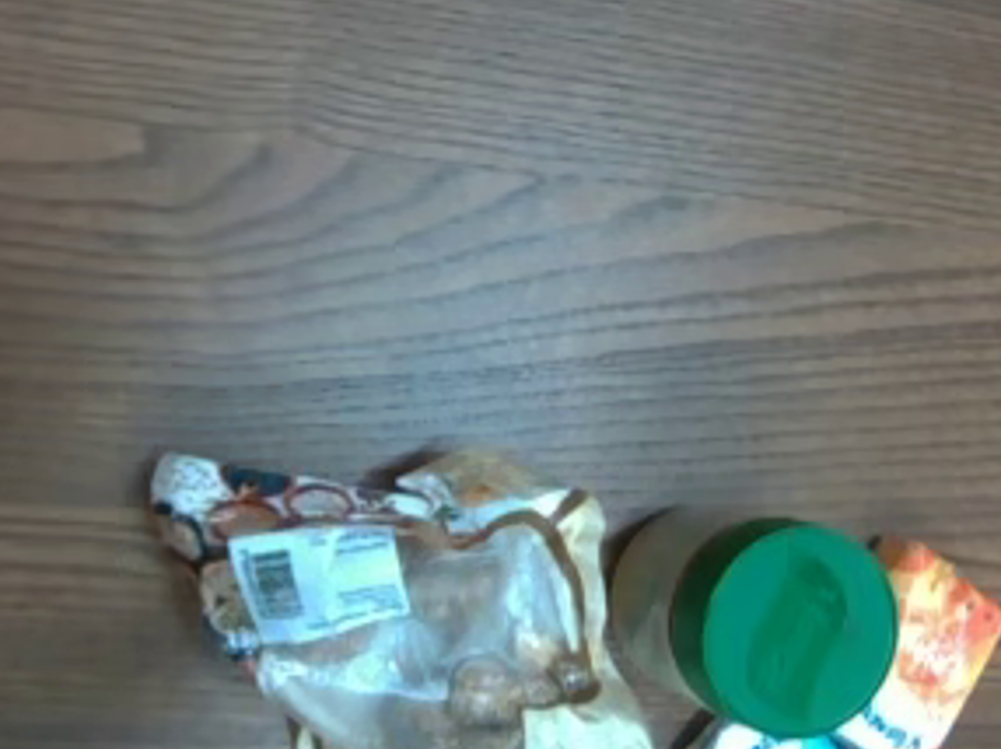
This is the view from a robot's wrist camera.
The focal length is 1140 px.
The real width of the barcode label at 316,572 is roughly 5 centimeters.
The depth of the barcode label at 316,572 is 35 centimeters.
